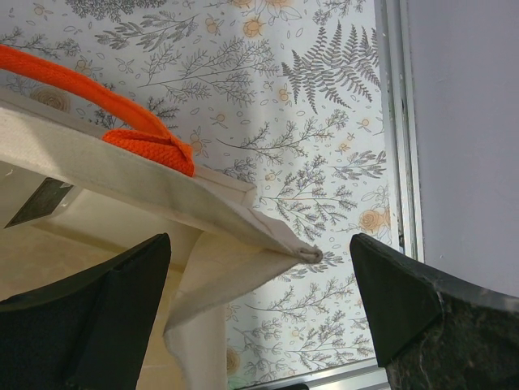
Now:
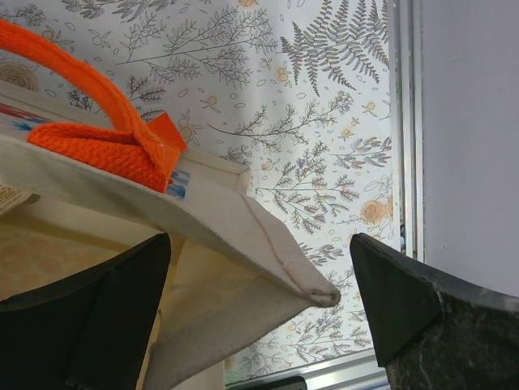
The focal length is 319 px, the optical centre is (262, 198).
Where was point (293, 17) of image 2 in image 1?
[293, 45]
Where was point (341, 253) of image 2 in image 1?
[342, 261]
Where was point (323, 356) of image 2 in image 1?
[327, 364]
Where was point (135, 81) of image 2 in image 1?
[153, 101]
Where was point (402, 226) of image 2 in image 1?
[401, 236]
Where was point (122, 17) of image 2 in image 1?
[144, 48]
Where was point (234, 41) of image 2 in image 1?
[240, 66]
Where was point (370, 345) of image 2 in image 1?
[372, 353]
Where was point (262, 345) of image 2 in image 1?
[266, 350]
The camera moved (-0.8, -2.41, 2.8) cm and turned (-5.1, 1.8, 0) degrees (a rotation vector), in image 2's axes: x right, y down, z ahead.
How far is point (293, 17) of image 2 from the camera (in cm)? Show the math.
Match in image 1: (293, 45)
Lens distortion: small
Without the rotation = (293, 45) rotated by (5.1, -1.8, 0) degrees = (284, 9)
Disparity in x = 284 - 293 = -9 px, too small to triangulate
Depth by eye ~ 32.3 cm
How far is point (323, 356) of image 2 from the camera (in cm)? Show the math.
Match in image 1: (327, 364)
Lens distortion: small
Without the rotation = (327, 364) rotated by (5.1, -1.8, 0) degrees = (314, 329)
Disparity in y = 329 - 356 = -27 px
Pixels from centre = 329 - 198 = 131 px
Depth = (focal length * move down - pixels from centre * move ahead) / disparity = (319 * (-2.41) - 131 * 2.8) / (-27) = (-768.79 - 366.8) / (-27) = -1135.59 / (-27) = 42.1 cm
